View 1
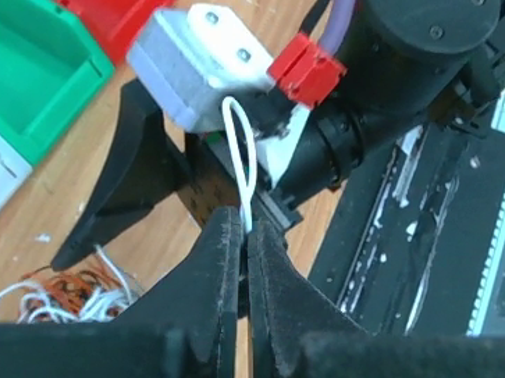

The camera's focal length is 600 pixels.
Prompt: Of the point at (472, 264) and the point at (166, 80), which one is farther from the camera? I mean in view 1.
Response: The point at (472, 264).

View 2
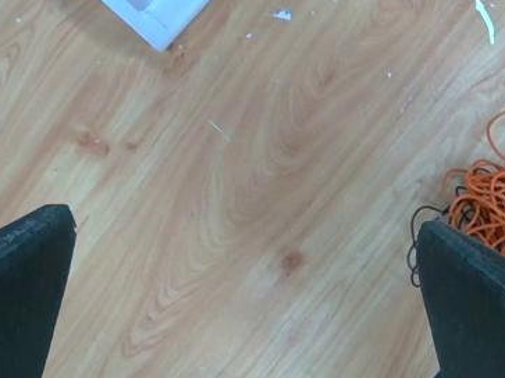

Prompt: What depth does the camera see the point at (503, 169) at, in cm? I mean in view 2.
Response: 37.7 centimeters.

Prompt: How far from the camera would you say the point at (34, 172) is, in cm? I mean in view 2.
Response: 44.6 centimeters.

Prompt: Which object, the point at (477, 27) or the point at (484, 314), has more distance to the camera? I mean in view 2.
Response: The point at (477, 27).

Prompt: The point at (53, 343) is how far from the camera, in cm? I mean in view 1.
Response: 3.4 centimeters.

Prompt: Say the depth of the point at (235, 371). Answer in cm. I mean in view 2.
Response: 41.1 centimeters.

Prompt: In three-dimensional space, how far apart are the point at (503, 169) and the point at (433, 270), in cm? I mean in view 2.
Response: 26.8 centimeters.

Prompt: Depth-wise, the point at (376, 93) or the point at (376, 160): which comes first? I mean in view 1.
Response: The point at (376, 93).

